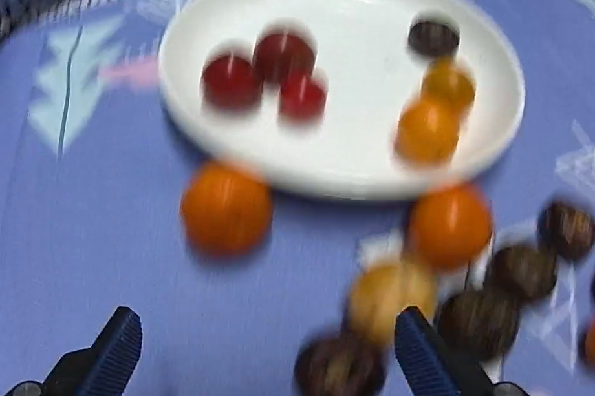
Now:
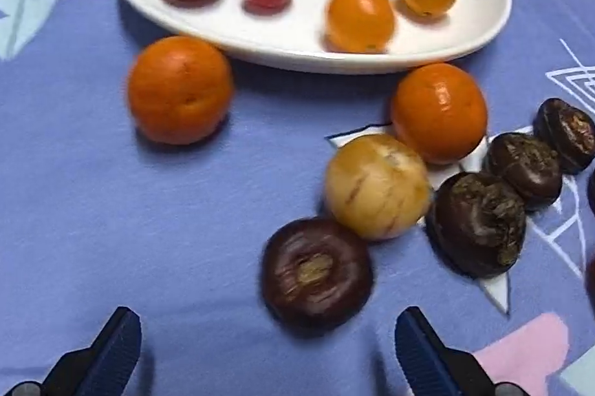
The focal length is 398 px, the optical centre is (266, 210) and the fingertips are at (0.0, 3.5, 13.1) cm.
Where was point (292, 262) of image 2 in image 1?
[321, 364]
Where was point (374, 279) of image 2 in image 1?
[386, 373]
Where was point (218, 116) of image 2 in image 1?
[259, 233]
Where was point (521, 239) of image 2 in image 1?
[513, 338]
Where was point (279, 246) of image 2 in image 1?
[311, 357]
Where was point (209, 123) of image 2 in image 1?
[251, 240]
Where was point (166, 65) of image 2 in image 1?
[215, 199]
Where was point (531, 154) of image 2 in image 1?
[528, 262]
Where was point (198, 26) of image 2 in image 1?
[239, 143]
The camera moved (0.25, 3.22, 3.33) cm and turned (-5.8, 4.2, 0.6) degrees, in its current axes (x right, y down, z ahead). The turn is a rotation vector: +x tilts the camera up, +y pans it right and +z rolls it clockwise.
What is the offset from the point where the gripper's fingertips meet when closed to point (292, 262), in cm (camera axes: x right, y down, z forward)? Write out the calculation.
Match in image 1: (321, 364)
Lens distortion: too large to triangulate
Estimated depth ≈ 13.4 cm
Right of the camera = (x − centre x) × depth / focal length = (292 − 266) × 13.4 / 398 = 0.9 cm
Down from the camera = (y − centre y) × depth / focal length = (262 − 210) × 13.4 / 398 = 1.8 cm
From the fingertips = (right, down, depth) − fingertips = (0.9, 1.8, 13.4) − (0.0, 3.5, 13.1) = (0.9, -1.7, 0.3) cm
Between the fingers? maybe
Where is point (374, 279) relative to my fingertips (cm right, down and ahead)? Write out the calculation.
Match in image 1: (386, 373)
Lens distortion: too large to triangulate
Estimated depth ≈ 13.9 cm
Right of the camera ≈ 3.9 cm
Down from the camera ≈ 2.5 cm
From the fingertips = (right, down, depth) − fingertips = (3.9, 2.5, 13.9) − (0.0, 3.5, 13.1) = (3.9, -1.0, 0.8) cm
Between the fingers? maybe
